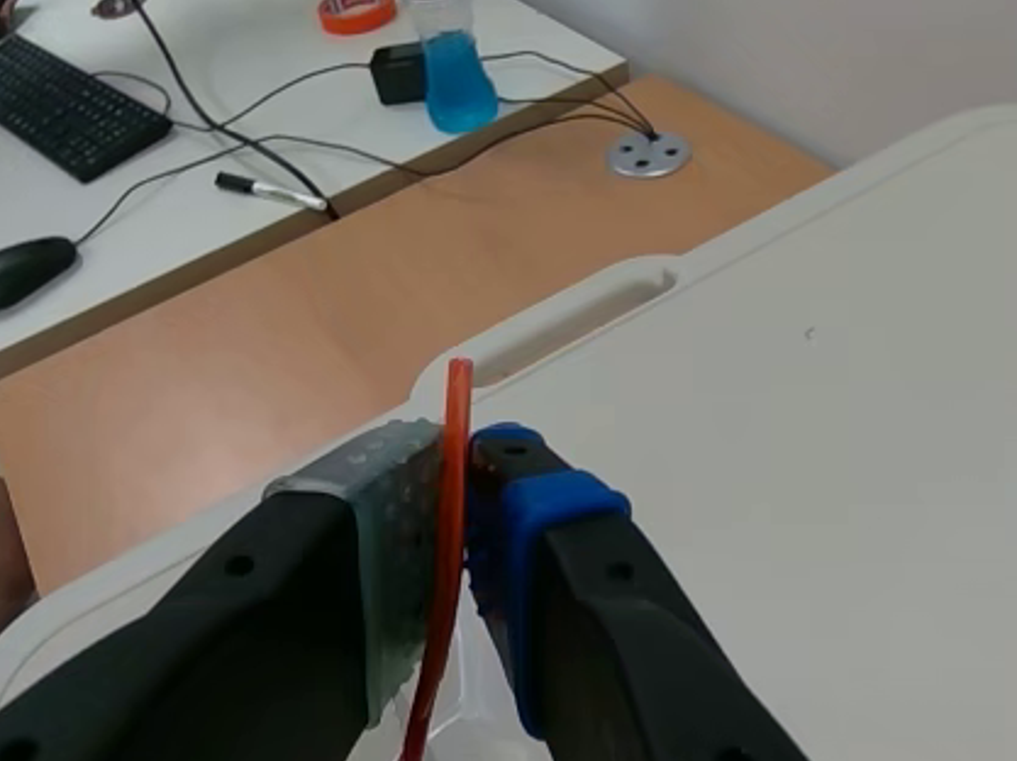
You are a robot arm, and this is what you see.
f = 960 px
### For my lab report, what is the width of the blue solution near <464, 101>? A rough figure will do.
That'd be about 6cm.

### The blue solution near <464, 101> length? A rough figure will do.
Best guess, 9cm.

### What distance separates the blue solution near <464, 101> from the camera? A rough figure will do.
Estimated at 92cm.

